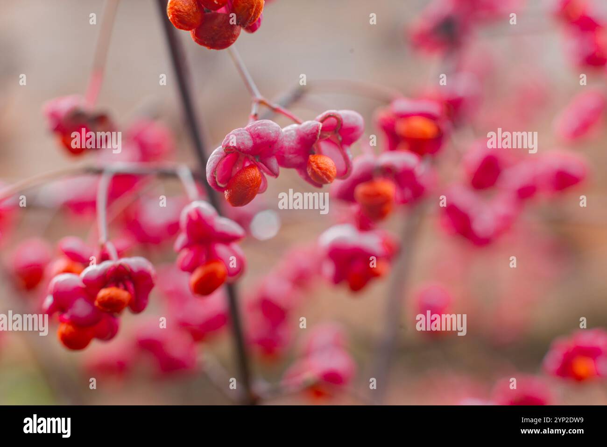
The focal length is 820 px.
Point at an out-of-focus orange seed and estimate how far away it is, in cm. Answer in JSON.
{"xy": [376, 198], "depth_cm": 13.6}
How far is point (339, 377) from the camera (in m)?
0.19
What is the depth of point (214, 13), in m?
0.11
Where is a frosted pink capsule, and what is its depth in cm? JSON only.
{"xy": [208, 242], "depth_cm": 12.7}
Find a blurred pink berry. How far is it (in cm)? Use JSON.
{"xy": [384, 182], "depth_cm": 13.7}
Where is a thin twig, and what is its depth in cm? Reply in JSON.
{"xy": [395, 301], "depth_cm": 18.7}
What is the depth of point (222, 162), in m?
0.11
